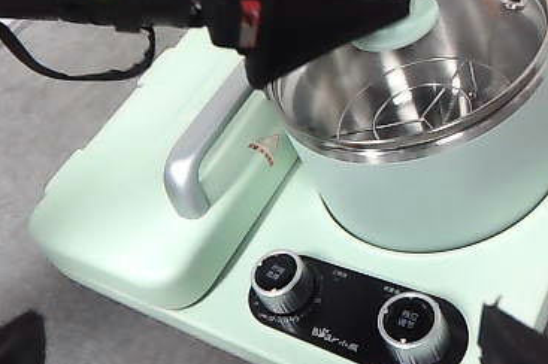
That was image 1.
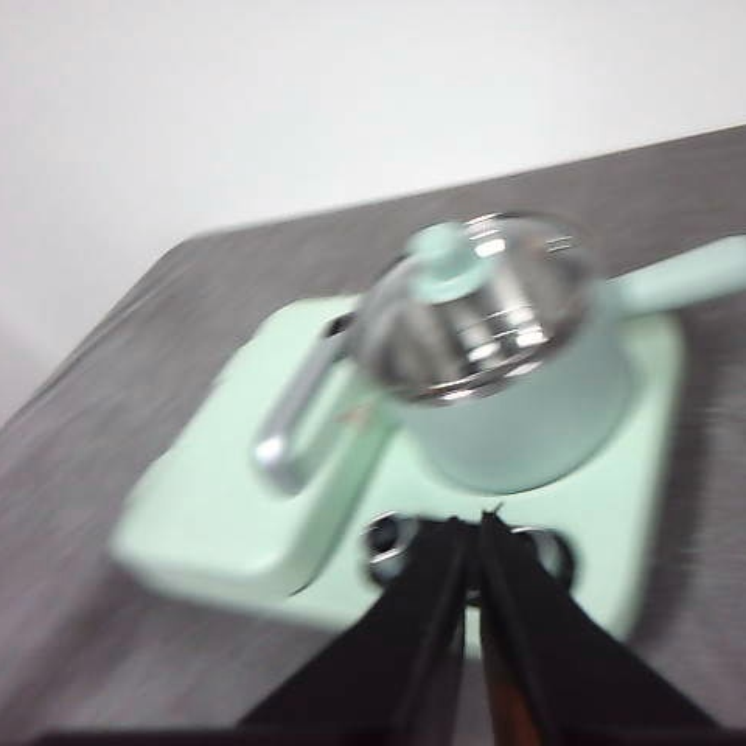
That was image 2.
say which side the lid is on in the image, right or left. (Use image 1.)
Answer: right
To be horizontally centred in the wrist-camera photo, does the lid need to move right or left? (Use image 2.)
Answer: left
